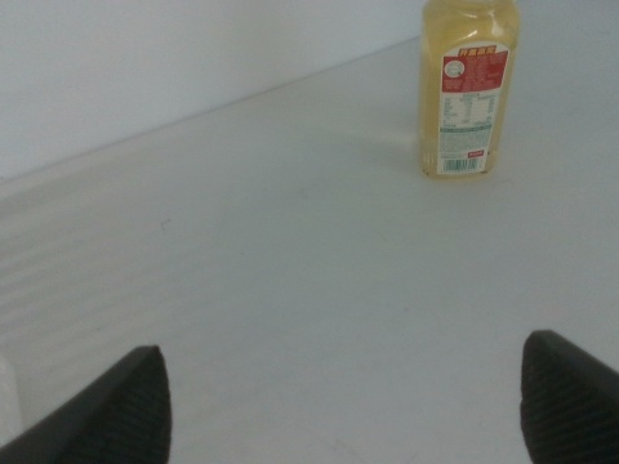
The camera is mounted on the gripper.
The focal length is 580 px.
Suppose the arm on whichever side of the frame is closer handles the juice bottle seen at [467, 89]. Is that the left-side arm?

No

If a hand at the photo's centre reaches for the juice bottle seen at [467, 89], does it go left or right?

Right

